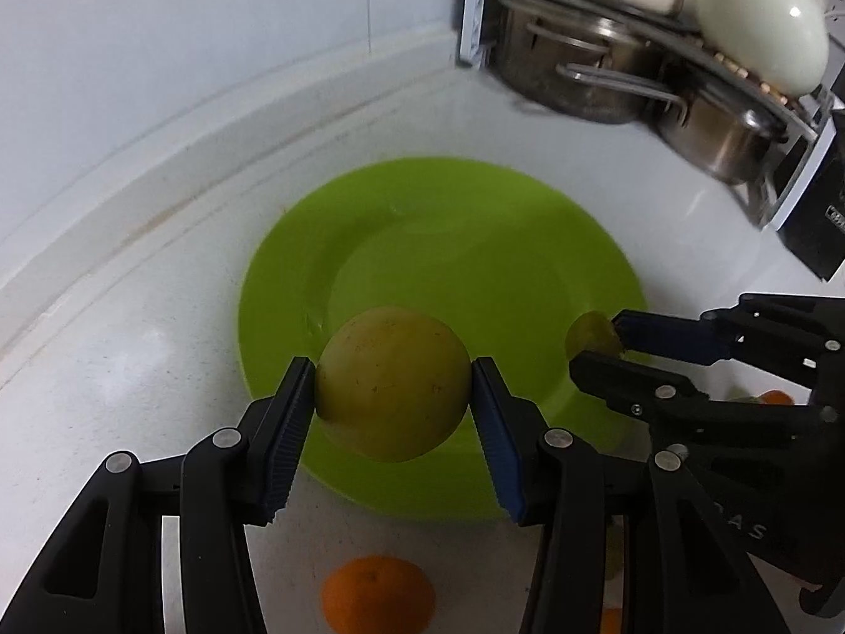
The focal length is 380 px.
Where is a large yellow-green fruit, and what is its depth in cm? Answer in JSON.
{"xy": [393, 387], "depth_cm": 9.8}
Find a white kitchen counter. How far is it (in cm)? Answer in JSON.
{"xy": [85, 344], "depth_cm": 18.6}
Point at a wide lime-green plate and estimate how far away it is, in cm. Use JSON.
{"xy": [459, 244], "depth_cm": 22.9}
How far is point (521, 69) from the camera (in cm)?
34.7
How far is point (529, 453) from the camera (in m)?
0.072
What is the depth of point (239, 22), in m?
0.223
